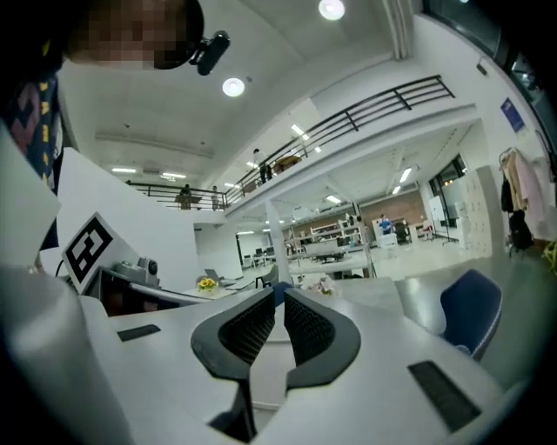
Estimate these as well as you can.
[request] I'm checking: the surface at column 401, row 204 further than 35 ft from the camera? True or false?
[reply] False.
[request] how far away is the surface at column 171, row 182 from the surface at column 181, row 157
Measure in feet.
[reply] 6.3
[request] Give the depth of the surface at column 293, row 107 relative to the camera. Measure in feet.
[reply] 10.3
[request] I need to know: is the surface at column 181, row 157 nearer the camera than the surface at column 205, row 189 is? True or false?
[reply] True.
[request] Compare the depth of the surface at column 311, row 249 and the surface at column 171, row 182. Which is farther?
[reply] surface at column 171, row 182
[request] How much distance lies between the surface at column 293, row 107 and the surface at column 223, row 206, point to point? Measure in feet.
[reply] 14.9
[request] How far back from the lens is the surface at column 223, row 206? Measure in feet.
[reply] 17.8
